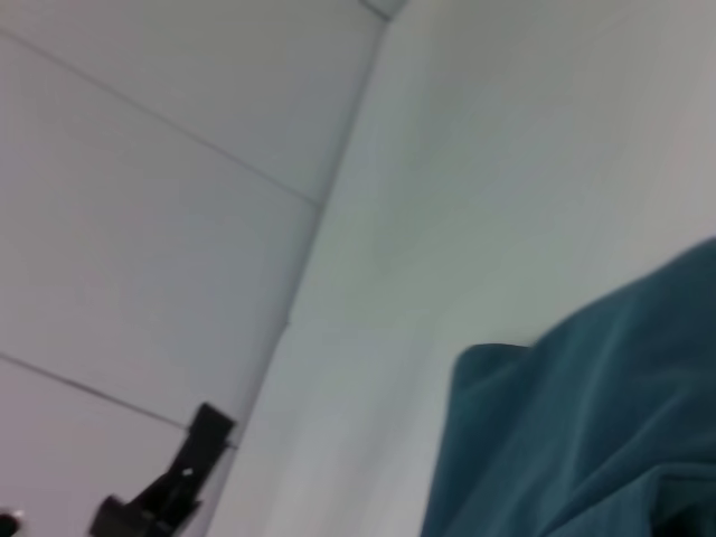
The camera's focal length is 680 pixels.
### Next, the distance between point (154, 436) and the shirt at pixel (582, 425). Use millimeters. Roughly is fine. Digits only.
643

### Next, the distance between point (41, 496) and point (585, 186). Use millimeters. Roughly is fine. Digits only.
687

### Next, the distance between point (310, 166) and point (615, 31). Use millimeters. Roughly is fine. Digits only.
613

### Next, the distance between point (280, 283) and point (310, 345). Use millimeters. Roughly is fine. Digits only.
201

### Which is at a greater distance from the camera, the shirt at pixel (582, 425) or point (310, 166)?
point (310, 166)

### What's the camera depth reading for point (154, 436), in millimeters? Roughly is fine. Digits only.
856

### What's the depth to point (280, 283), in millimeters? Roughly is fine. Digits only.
984

